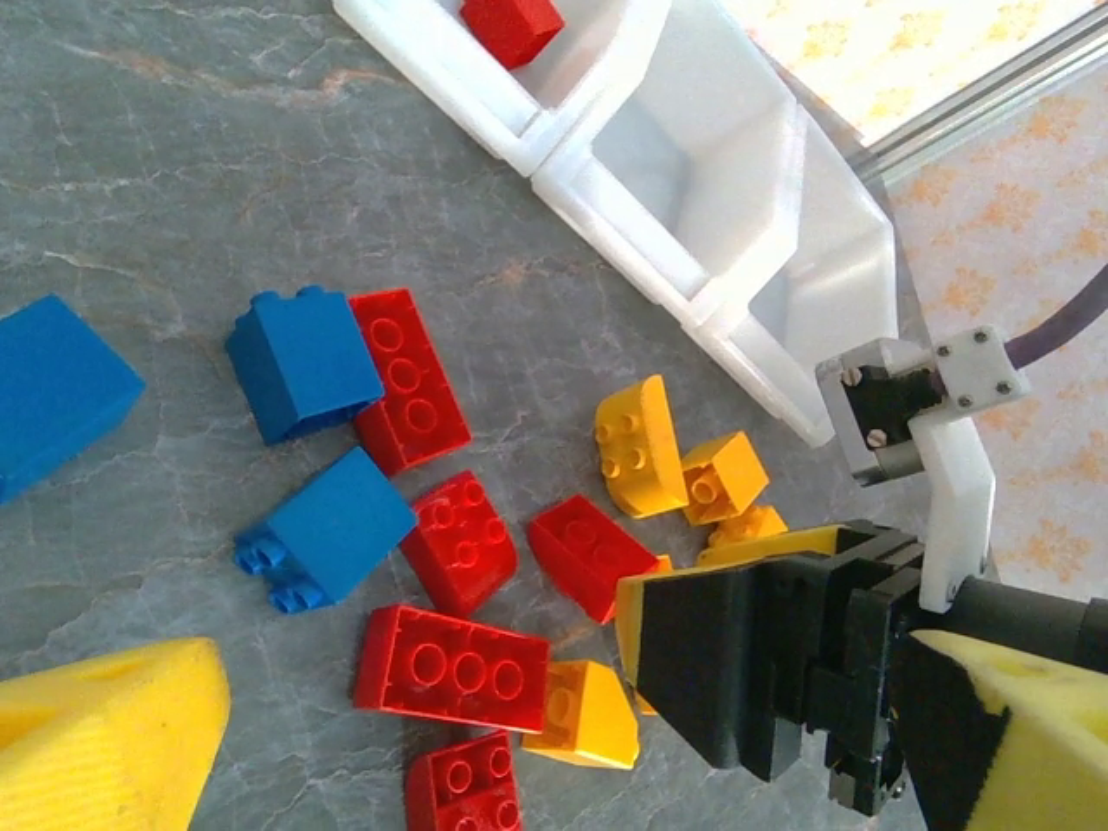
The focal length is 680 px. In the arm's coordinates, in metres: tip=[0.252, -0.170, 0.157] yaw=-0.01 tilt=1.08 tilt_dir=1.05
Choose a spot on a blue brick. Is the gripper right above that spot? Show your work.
Blue brick: pixel (71, 390)
Going straight down, the gripper lands at: (217, 698)
Gap right in the picture ~ -0.058 m
Gap up in the picture ~ 0.069 m
Picture right, in the arm's axes = (cos(yaw), sin(yaw)) = (cos(-0.01), sin(-0.01)) = (1.000, -0.010)
Picture up, in the arm's axes = (-sin(yaw), cos(yaw)) = (0.010, 1.000)
Move = gap right * picture right + gap up * picture up = -0.058 * (1.000, -0.010) + 0.069 * (0.010, 1.000) = (-0.057, 0.070) m
Goal = tip + move = (0.252, -0.170) + (-0.057, 0.070) = (0.195, -0.100) m
Length of the move = sqrt((-0.057)**2 + 0.070**2) = 0.090 m
Lined up (within 0.02 m)? 0.090 >= 0.02, so no
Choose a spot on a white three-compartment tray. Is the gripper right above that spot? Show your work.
White three-compartment tray: pixel (651, 125)
Going straight down, the gripper lands at: (217, 698)
Gap right in the picture ~ 0.205 m
Gap up in the picture ~ 0.360 m
Picture right, in the arm's axes = (cos(yaw), sin(yaw)) = (cos(-0.01), sin(-0.01)) = (1.000, -0.010)
Picture up, in the arm's axes = (-sin(yaw), cos(yaw)) = (0.010, 1.000)
Move = gap right * picture right + gap up * picture up = 0.205 * (1.000, -0.010) + 0.360 * (0.010, 1.000) = (0.209, 0.358) m
Goal = tip + move = (0.252, -0.170) + (0.209, 0.358) = (0.461, 0.188) m
Length of the move = sqrt(0.209**2 + 0.358**2) = 0.415 m
Lined up (within 0.02 m)? 0.415 >= 0.02, so no
